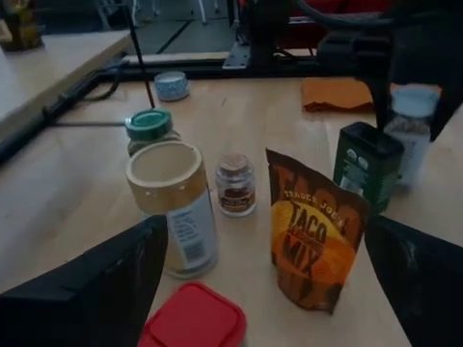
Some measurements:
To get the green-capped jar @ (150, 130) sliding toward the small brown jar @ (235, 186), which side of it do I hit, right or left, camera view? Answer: Left.
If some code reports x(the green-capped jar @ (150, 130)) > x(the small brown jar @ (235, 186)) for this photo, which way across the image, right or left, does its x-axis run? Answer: Left.
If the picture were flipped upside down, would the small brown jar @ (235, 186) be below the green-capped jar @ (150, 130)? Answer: No.
